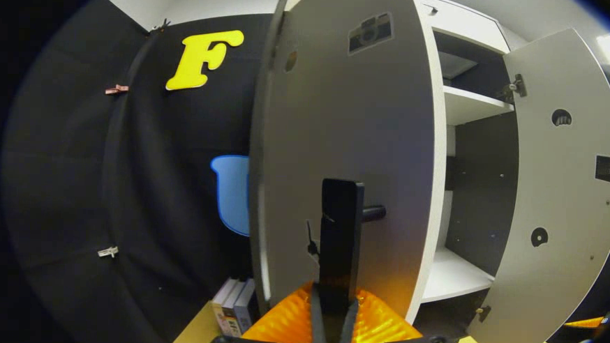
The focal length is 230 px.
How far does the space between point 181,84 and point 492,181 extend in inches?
40.35

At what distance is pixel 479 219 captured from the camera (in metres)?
0.437

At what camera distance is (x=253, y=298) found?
49.3 cm

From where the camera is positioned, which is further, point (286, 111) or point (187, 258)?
point (187, 258)

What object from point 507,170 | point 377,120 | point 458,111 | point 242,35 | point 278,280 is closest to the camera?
point 377,120

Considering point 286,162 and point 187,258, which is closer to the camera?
point 286,162

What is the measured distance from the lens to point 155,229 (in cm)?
68.4

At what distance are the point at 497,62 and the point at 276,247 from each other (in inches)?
25.00

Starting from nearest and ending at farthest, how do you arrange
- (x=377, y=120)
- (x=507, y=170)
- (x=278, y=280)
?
(x=377, y=120), (x=278, y=280), (x=507, y=170)

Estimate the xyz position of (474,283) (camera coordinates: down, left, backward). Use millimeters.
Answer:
(288, -379, -335)

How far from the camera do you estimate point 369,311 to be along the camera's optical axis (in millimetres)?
93

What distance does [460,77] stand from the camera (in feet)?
1.617

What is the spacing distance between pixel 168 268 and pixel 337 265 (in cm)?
89.8

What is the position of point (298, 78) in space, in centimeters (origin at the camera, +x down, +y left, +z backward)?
(-12.3, 1.0, -24.0)

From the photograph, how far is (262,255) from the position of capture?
30.8cm

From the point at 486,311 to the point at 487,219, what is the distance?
27.4cm

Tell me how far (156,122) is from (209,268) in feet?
2.104

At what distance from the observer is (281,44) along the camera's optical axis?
29.5 cm

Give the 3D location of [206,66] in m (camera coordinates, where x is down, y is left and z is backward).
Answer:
(-0.434, 0.367, -0.678)

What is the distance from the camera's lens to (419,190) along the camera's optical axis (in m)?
0.112

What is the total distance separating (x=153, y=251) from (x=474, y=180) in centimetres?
113.1

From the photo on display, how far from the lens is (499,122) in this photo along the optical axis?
1.181ft

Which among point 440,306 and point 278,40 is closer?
point 278,40
